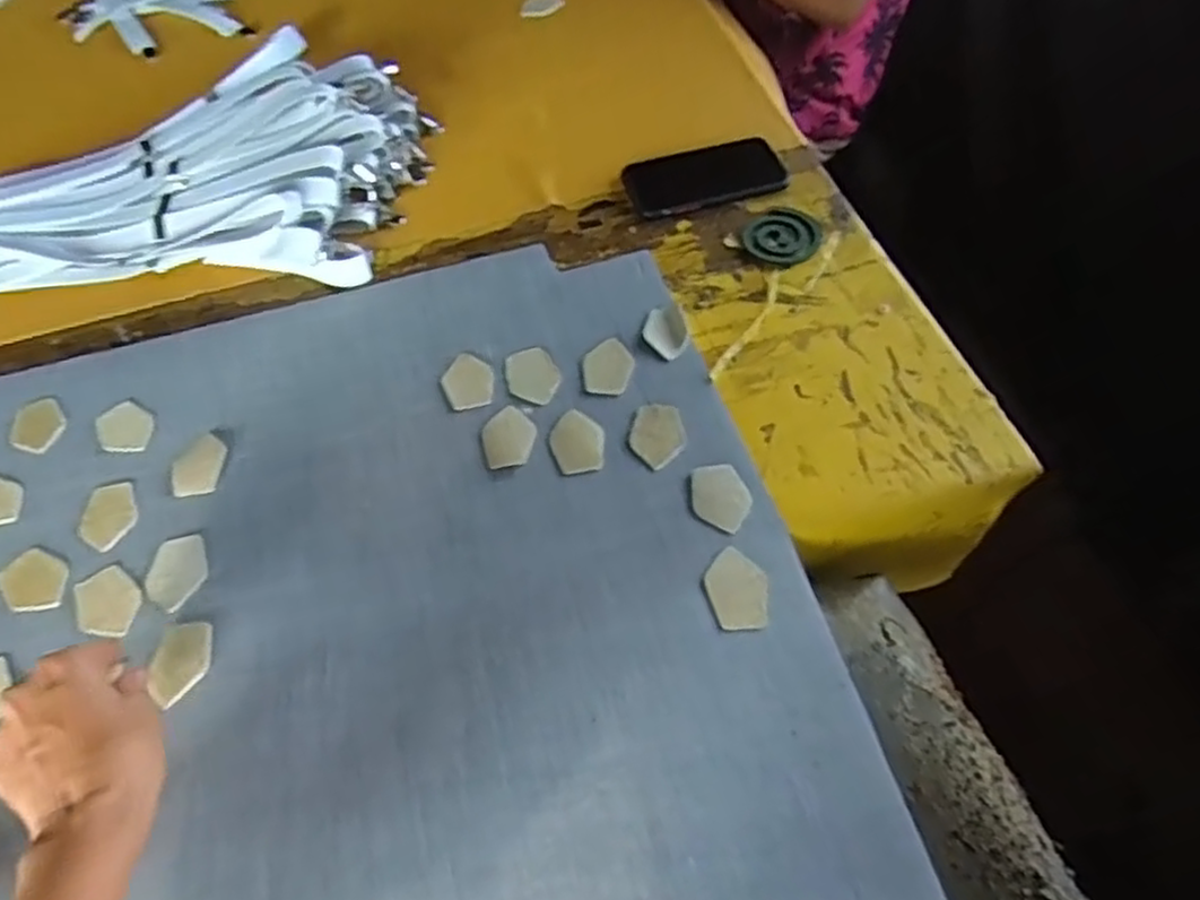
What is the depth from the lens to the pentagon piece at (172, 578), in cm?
54.2
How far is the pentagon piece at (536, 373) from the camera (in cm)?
62.5
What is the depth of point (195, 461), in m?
0.59
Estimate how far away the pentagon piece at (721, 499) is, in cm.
54.9
